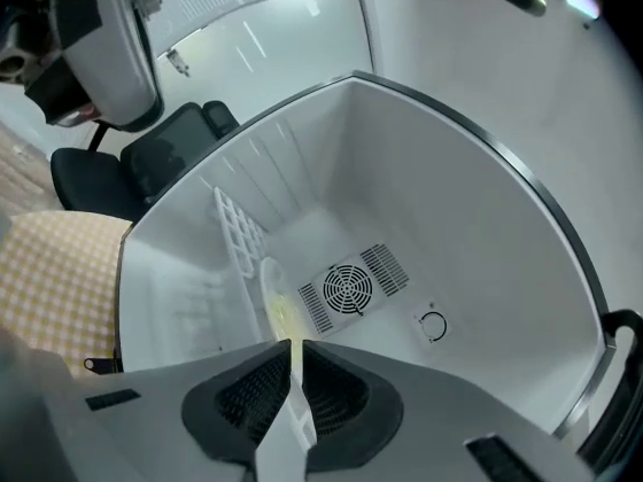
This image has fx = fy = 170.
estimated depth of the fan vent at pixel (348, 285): 0.281m
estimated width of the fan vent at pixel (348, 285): 0.079m
